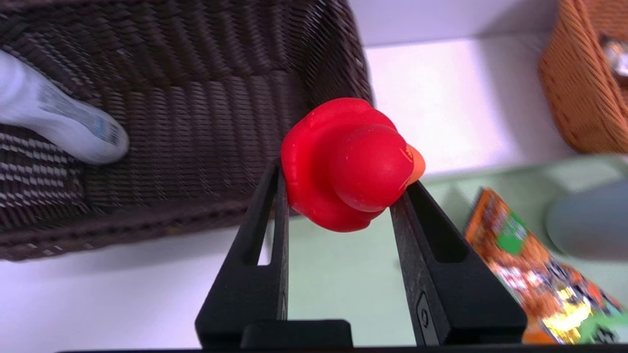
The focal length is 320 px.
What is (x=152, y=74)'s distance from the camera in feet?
1.021

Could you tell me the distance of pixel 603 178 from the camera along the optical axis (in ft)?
1.089

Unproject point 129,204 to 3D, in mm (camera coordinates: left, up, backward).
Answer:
(176, -25, -301)

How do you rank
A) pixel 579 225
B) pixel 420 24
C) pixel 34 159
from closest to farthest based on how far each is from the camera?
pixel 34 159, pixel 579 225, pixel 420 24

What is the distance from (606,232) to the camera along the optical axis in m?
0.254

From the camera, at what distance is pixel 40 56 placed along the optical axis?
26.5 cm

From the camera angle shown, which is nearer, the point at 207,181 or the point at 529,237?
the point at 529,237

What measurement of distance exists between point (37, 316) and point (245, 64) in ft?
0.988

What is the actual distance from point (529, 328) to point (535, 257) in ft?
0.183

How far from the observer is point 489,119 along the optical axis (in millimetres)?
353

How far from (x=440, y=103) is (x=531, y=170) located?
11.8 cm

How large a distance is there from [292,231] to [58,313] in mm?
223

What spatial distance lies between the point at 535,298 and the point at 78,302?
390mm

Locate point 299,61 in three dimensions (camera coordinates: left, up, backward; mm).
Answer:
(15, 122, -329)

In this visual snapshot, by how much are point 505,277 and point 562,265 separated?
1.83 inches

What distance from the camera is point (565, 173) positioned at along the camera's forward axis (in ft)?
1.089

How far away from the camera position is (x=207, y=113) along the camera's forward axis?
12.94 inches

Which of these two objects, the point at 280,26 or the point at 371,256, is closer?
the point at 280,26

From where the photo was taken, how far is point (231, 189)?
12.17 inches

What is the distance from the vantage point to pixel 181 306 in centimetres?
28.8

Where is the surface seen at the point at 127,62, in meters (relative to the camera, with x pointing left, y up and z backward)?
(0.174, 0.108, -0.293)

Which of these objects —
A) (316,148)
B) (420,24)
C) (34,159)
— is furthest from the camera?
(420,24)

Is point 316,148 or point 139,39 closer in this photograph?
point 316,148
